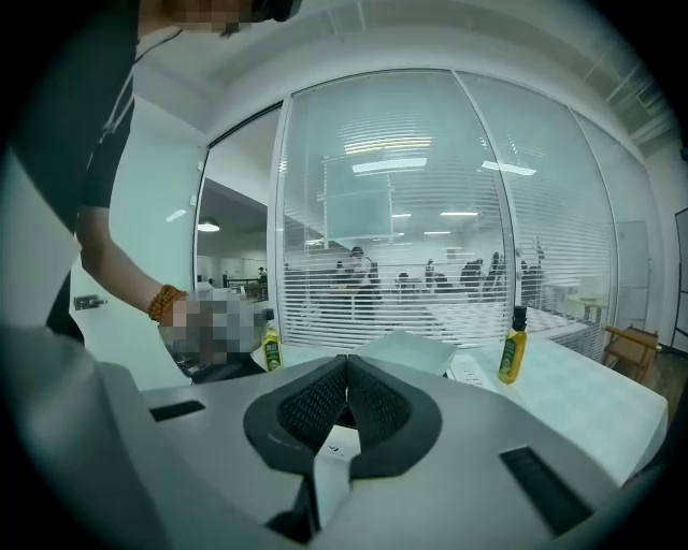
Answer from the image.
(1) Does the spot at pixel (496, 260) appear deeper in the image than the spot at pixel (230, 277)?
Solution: No
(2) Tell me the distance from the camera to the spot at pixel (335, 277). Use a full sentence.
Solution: From the viewpoint of this photo, the spot at pixel (335, 277) is 74.5 cm away.
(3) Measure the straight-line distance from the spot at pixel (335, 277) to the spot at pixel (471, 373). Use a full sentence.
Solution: As the crow flies, the spot at pixel (335, 277) to the spot at pixel (471, 373) is 60.8 cm.
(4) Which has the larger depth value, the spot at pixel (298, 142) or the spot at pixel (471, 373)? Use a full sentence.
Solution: Of the spot at pixel (298, 142) and the spot at pixel (471, 373), the more distant from the viewpoint is the spot at pixel (298, 142).
